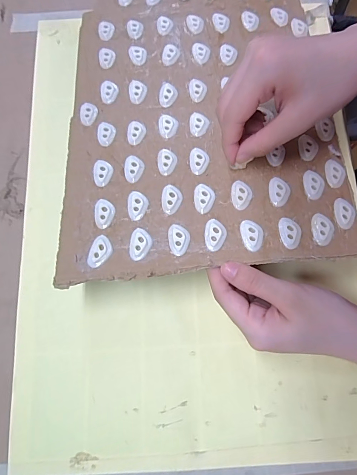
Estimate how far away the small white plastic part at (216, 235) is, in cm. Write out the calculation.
Opposite edges: (214, 218), (214, 252)
Physical span ≈ 2.6 cm
Apparent span = 252 - 218 = 34 px
Focal length ≈ 330 px
Distance = focal length * physical span / apparent span = 330 * 2.6 / 34 = 25.2 cm
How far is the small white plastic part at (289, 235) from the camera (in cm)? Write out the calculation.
Opposite edges: (286, 217), (293, 249)
Physical span ≈ 2.6 cm
Apparent span = sqrt((293 - 286)^2 + (249 - 217)^2) = 33 px
Distance = focal length * physical span / apparent span = 330 * 2.6 / 33 = 26.0 cm
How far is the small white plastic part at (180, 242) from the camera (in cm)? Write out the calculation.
Opposite edges: (177, 224), (177, 256)
Physical span ≈ 2.5 cm
Apparent span = 256 - 224 = 32 px
Distance = focal length * physical span / apparent span = 330 * 2.5 / 32 = 25.8 cm
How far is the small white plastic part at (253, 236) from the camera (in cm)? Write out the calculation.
Opposite edges: (252, 221), (252, 252)
Physical span ≈ 2.5 cm
Apparent span = 252 - 221 = 31 px
Distance = focal length * physical span / apparent span = 330 * 2.5 / 31 = 26.6 cm
